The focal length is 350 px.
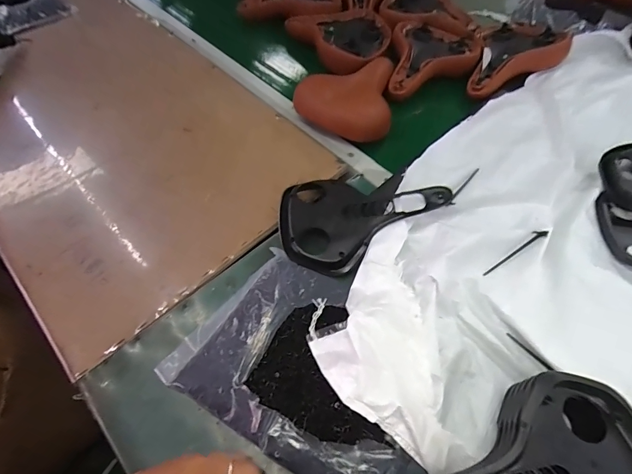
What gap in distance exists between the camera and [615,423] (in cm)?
35.4

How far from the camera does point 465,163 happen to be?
596mm

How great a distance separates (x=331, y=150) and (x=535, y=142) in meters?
0.35

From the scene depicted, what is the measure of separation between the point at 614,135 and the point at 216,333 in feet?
2.44

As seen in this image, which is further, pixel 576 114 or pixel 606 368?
pixel 576 114

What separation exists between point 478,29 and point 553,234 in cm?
58.4

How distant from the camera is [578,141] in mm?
605

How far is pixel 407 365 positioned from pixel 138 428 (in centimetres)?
31.4

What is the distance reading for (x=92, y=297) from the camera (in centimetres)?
50.2

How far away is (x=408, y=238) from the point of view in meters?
0.51

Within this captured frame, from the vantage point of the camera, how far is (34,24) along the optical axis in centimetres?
85.3

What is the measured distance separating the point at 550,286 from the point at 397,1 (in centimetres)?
80.1

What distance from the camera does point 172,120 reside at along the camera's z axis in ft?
2.19

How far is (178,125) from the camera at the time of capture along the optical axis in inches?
26.27

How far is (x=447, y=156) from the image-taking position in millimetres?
599

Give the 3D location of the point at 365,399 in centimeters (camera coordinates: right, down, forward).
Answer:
(5.0, 16.2, 35.2)

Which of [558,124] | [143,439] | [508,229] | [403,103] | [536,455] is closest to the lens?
[536,455]

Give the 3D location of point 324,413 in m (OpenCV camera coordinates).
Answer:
(0.010, 0.202, 0.404)

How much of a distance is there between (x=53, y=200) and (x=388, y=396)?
0.65 metres

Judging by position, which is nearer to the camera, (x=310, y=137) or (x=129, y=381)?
(x=129, y=381)

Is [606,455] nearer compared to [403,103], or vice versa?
[606,455]

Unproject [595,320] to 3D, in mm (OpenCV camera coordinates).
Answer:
(350, 104, 439)

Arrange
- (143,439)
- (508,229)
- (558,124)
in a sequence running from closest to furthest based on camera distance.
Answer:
(143,439), (508,229), (558,124)
